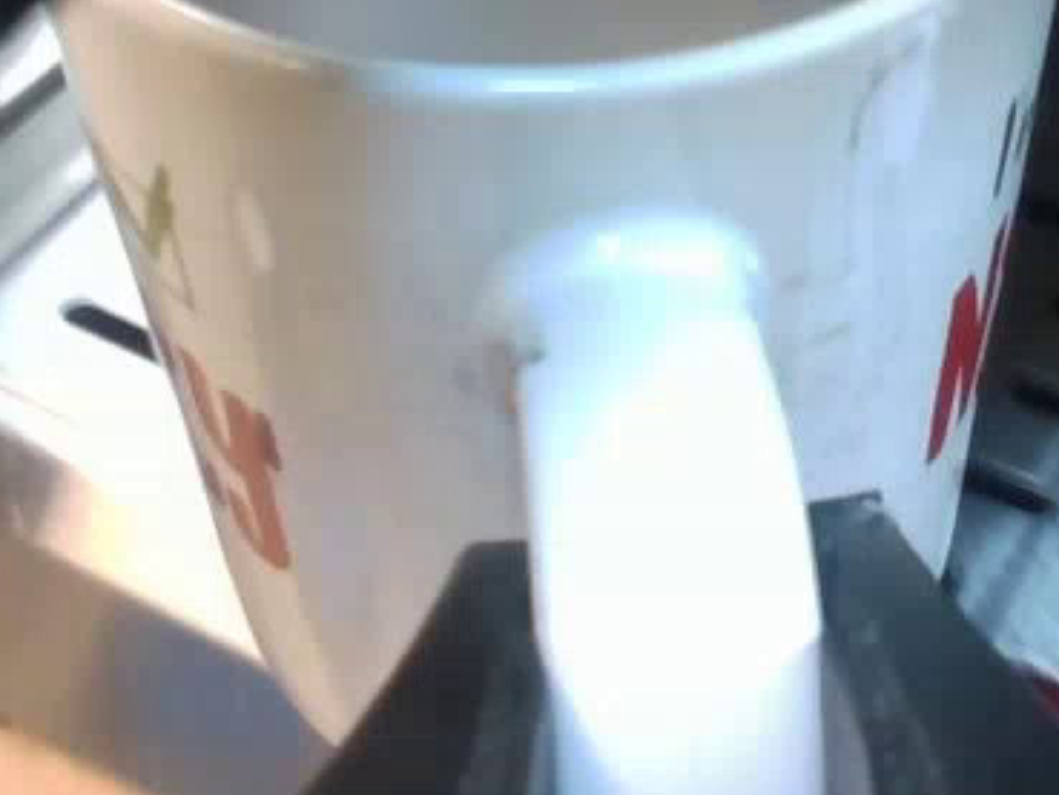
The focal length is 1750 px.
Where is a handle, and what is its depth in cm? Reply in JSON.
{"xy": [672, 586], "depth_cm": 8.9}
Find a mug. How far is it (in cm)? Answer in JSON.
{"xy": [520, 30], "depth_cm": 16.9}
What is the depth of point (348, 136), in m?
0.106
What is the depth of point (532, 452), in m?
0.098
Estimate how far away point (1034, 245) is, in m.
0.236
